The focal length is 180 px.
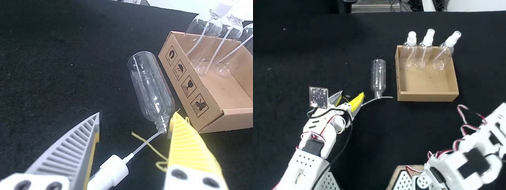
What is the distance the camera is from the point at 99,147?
0.185m

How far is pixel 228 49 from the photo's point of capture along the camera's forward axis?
315 mm

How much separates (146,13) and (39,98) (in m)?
0.312

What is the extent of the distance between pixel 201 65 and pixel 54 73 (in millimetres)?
256

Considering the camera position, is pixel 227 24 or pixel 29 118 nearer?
pixel 29 118

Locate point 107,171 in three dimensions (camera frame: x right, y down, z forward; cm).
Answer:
(-1.3, 7.1, 16.2)

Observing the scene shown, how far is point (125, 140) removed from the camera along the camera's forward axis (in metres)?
0.198

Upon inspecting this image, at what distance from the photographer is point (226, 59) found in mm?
338

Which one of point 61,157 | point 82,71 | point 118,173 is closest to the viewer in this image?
point 61,157

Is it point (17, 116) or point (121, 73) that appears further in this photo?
point (121, 73)

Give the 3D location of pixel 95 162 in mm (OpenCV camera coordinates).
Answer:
(-25, 68, 175)

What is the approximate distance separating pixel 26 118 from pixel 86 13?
0.233 meters

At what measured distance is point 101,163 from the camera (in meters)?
0.176

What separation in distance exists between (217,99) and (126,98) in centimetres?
16.2

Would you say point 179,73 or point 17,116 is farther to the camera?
point 179,73

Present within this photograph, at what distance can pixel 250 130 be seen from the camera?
10.24 inches

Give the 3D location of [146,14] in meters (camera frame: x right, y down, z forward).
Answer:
(0.055, -0.173, 0.399)

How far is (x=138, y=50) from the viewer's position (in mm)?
308

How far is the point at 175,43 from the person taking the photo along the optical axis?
271 millimetres

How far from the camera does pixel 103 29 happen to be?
0.319 metres

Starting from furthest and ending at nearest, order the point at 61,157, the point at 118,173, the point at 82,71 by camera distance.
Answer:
1. the point at 82,71
2. the point at 118,173
3. the point at 61,157

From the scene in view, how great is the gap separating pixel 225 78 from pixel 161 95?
7.73 inches

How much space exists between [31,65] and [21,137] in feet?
0.311
